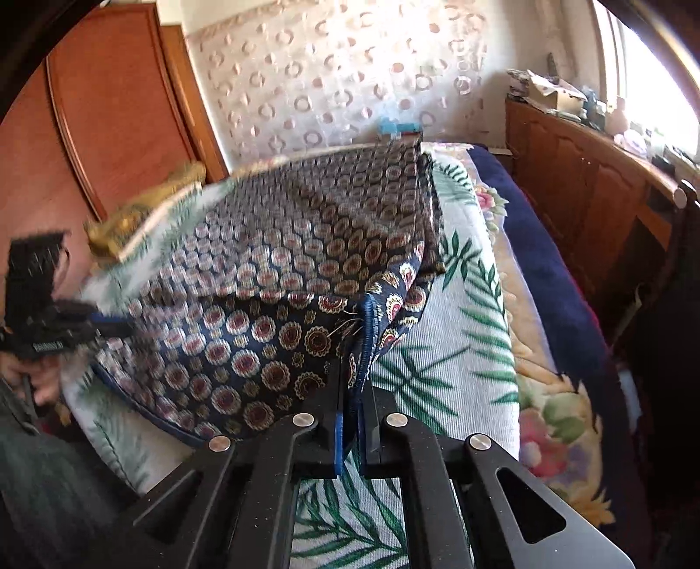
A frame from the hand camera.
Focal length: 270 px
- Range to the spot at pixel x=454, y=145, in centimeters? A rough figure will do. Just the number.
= 116
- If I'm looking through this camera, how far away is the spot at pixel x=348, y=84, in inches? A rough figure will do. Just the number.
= 57
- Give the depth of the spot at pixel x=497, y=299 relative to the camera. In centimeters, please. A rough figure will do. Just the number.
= 14
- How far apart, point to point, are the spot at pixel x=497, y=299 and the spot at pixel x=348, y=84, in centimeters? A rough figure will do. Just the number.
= 199
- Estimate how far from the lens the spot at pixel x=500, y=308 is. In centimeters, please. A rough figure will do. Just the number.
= 14
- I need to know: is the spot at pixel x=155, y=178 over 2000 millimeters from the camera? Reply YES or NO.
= NO.
